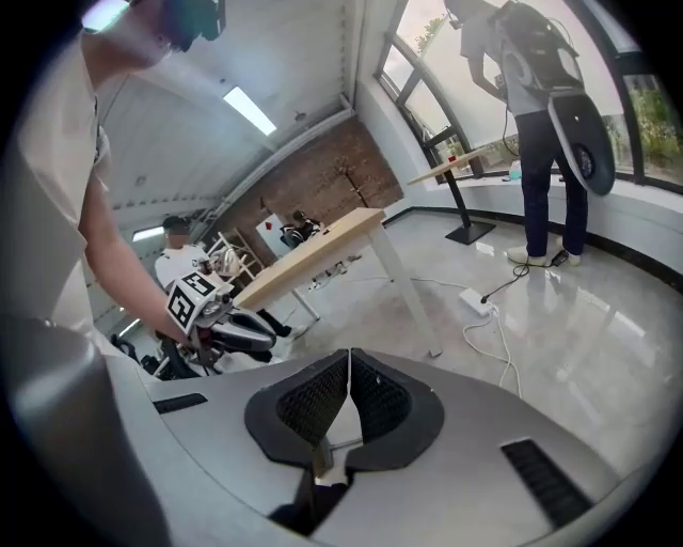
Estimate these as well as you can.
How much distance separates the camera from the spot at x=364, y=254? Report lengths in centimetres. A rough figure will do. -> 248 cm
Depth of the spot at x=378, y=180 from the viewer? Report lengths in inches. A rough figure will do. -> 121 in
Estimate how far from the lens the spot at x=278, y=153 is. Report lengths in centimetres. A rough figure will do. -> 253 cm
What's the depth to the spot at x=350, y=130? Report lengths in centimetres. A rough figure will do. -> 270 cm
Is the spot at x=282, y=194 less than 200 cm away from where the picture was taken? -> Nope
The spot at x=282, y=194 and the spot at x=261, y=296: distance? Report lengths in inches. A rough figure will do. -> 129 in
